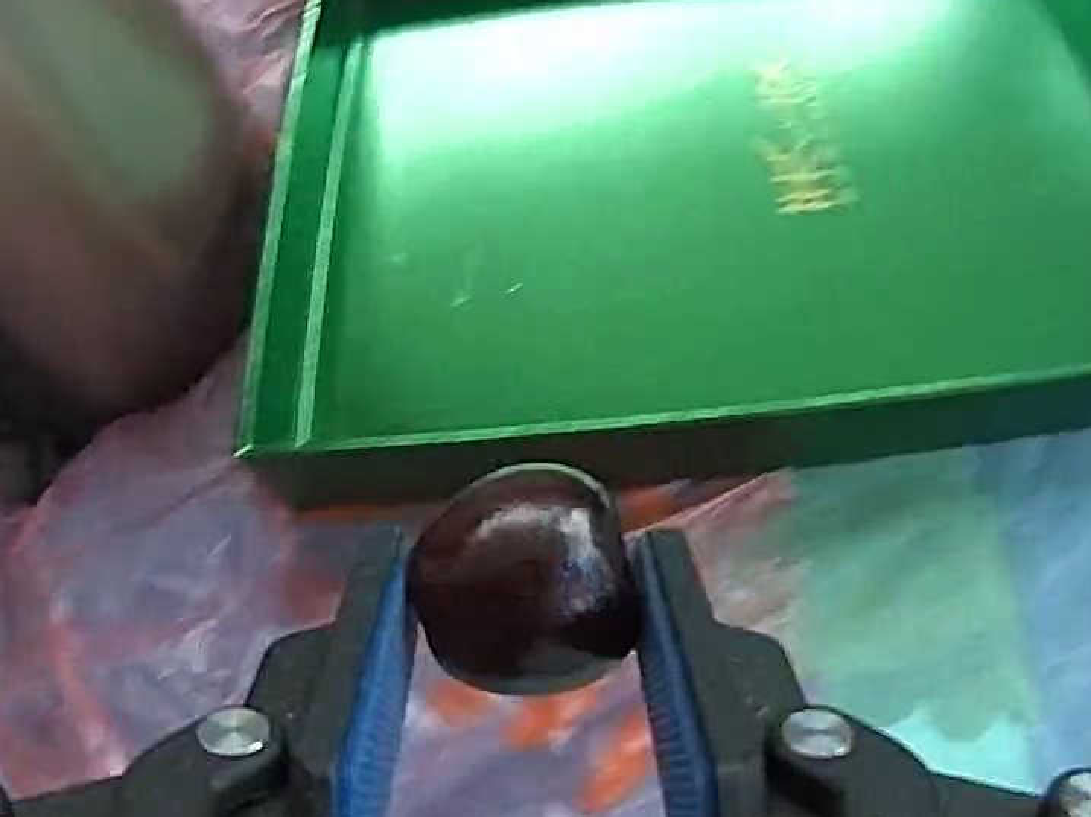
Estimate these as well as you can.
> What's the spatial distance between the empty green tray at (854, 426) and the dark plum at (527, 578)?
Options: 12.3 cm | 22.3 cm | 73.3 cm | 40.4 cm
12.3 cm
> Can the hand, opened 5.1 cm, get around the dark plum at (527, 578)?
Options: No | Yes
Yes
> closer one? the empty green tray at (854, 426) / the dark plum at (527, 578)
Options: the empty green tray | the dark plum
the dark plum
